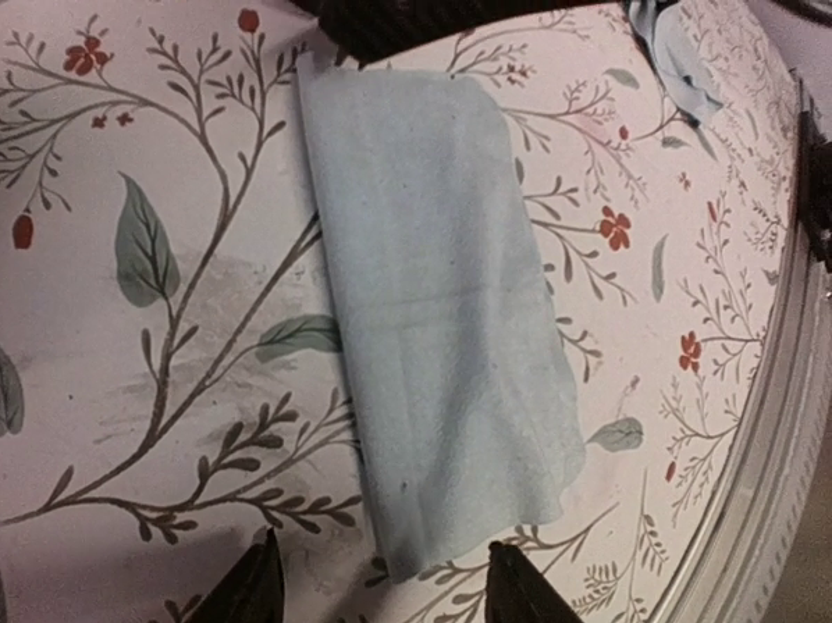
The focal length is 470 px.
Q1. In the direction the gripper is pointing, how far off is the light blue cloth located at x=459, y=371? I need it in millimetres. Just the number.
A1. 43

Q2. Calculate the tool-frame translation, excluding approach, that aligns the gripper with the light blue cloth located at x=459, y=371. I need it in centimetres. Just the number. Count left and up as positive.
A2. -2.0, 2.4

